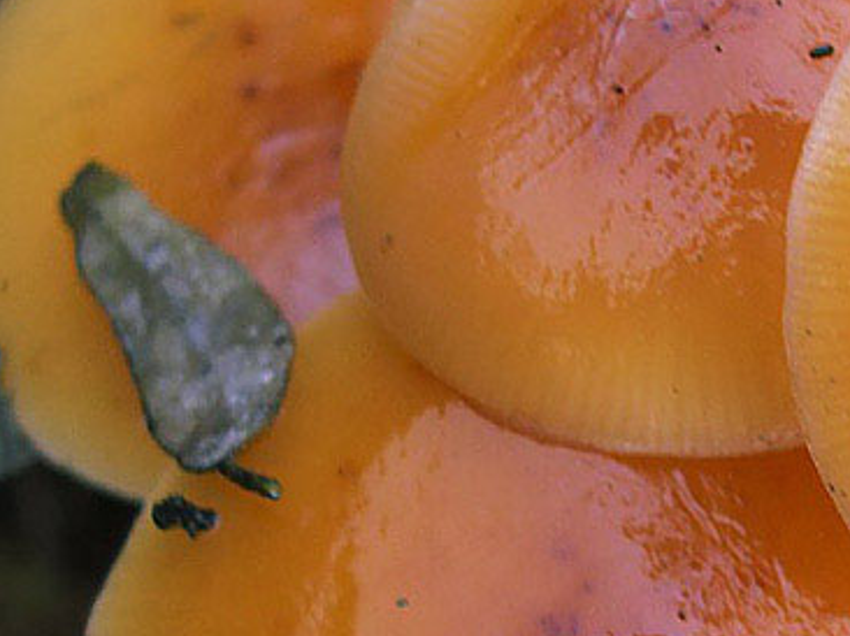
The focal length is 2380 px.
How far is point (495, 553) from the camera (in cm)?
9.3
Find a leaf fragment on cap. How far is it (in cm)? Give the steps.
Location: (179, 321)
Endpoints: (87, 165), (251, 437)
Size in the image = √((251 − 87)² + (437 − 165)²) = 318 px
Real size ≈ 1.3 cm
Distance from the camera = focal length × real size / size in the image = 2380 × 1.3 / 318 = 9.7 cm
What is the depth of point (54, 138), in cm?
10.5
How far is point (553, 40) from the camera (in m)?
0.09
